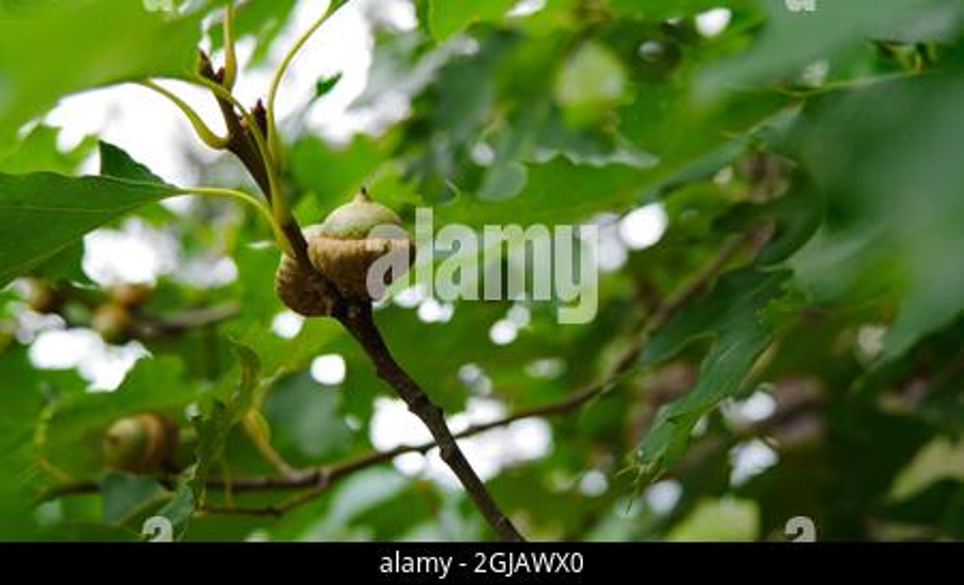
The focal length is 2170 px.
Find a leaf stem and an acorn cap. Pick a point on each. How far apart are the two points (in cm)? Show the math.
Leaf stem: pixel (245, 200), depth ≈ 38.6 cm
Acorn cap: pixel (300, 283), depth ≈ 39.5 cm
Offset across the image ≈ 1.7 cm
Depth offset = 39.5 - 38.6 = 0.9 cm
Distance = sqrt(offset across the image^2 + depth offset^2) = sqrt(1.7^2 + 0.9^2) = 1.9 cm
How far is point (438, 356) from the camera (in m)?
0.55
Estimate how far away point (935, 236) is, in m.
0.26
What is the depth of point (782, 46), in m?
0.29
